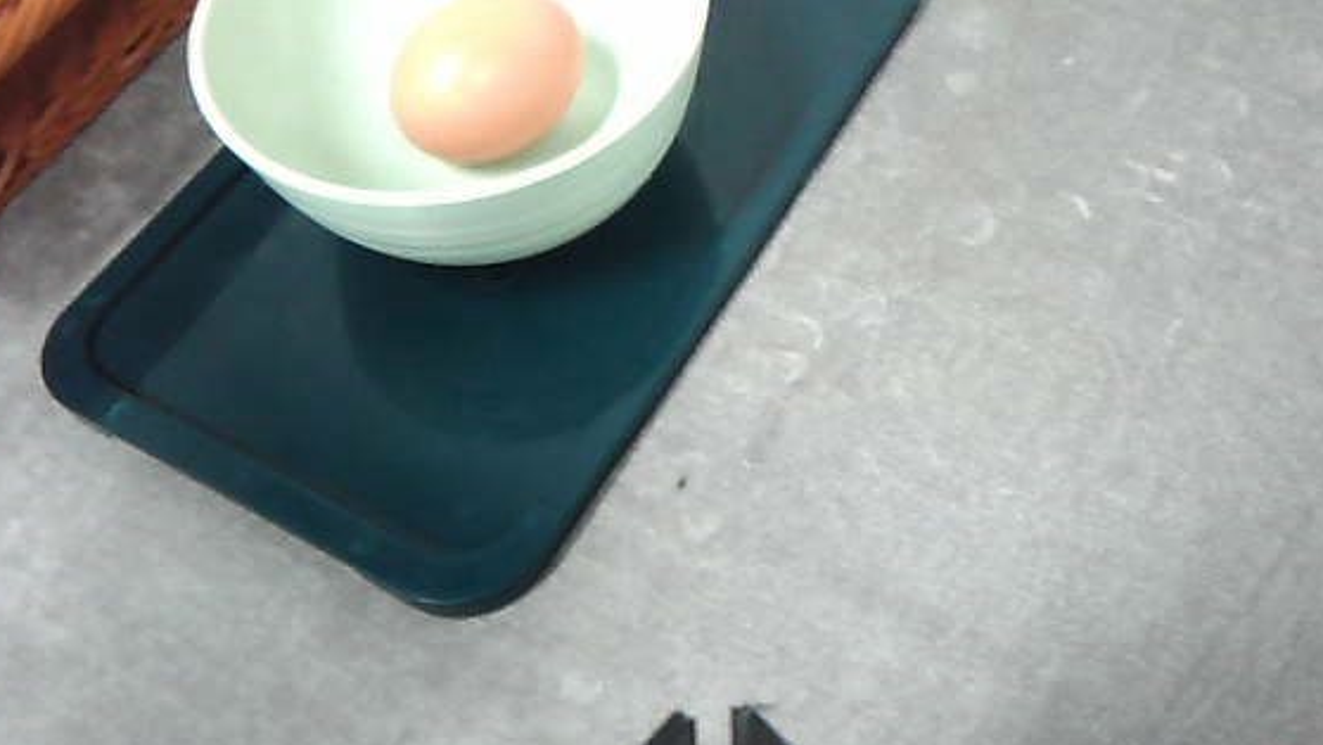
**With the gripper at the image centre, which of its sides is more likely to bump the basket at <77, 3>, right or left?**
left

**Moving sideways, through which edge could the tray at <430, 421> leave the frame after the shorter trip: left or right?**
left

